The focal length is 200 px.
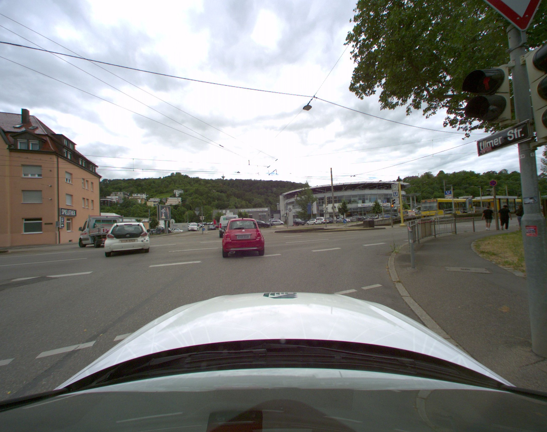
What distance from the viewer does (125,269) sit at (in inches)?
252

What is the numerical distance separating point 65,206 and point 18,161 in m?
6.70

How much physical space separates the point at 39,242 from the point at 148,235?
29056mm

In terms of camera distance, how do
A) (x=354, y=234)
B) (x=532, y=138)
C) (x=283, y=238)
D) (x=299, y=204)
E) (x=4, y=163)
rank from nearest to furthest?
(x=532, y=138), (x=283, y=238), (x=354, y=234), (x=4, y=163), (x=299, y=204)

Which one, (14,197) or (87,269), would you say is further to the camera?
(14,197)

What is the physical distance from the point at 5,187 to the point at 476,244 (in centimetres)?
4382

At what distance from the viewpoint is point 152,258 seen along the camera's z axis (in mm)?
8126

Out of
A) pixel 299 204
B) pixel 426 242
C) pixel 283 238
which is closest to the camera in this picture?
pixel 426 242

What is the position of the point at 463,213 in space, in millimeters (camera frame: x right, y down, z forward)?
(27840, -146, 30607)

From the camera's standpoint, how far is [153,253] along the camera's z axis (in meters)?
9.43

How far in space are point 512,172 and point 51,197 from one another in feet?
131

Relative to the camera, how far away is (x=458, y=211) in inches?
1285

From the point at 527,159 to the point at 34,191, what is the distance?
41006mm

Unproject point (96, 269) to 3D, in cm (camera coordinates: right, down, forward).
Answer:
(-564, 169, 637)

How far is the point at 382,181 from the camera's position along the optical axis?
6991 centimetres

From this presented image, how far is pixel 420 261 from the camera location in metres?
6.03

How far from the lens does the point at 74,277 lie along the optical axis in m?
5.59

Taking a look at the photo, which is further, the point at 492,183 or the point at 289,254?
the point at 492,183

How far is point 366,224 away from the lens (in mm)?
20829

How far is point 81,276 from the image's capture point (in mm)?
5651

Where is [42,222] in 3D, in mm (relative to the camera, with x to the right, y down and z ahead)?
(-29629, 1009, 25818)

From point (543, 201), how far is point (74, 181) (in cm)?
4963
